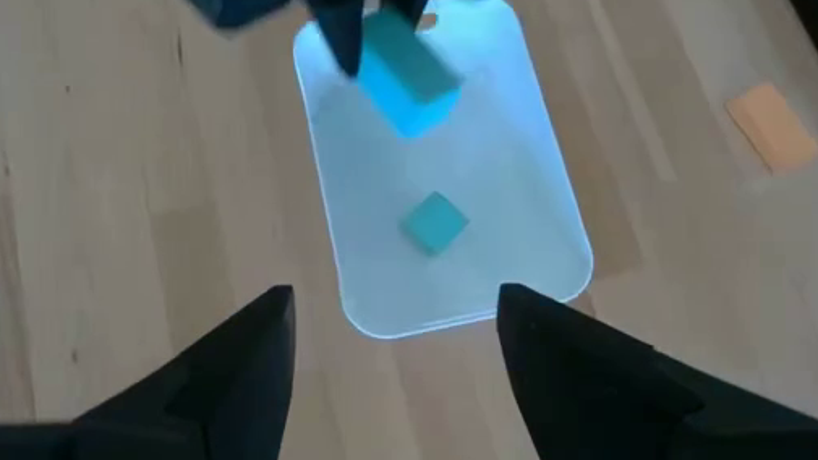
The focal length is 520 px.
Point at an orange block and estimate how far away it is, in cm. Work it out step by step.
Position in the image: (760, 110)
Edge pixels: (747, 92), (800, 166)
Size in the image = sqrt((800 - 747)^2 + (166 - 92)^2) = 91 px
Real size ≈ 6.6 cm
Distance = focal length * real size / size in the image = 520 * 6.6 / 91 = 37.7 cm
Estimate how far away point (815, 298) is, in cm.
36.5
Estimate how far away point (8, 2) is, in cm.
41.7
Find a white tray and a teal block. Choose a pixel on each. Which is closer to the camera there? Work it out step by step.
White tray: pixel (483, 159), depth ≈ 37.9 cm
Teal block: pixel (436, 221), depth ≈ 34.3 cm
Compare the depths: 34.3 < 37.9
Closer to the camera: teal block
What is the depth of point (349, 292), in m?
0.357
